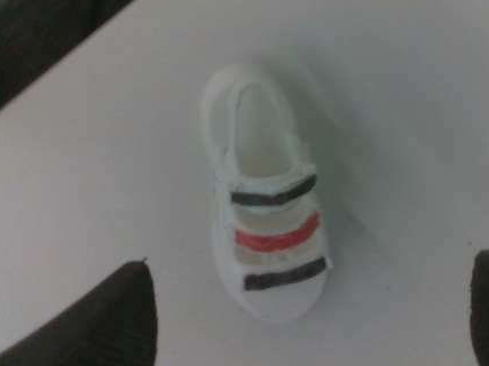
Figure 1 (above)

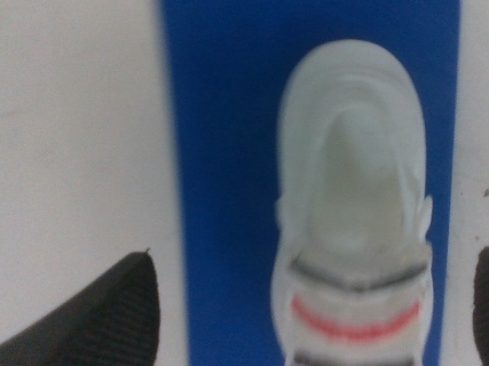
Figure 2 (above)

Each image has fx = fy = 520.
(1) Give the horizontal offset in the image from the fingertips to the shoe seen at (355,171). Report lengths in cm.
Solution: 1.4 centimeters to the right
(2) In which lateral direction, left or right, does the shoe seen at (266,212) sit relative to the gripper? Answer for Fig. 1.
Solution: left
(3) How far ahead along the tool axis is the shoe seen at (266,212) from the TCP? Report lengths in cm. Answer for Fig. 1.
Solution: 12.8 centimeters
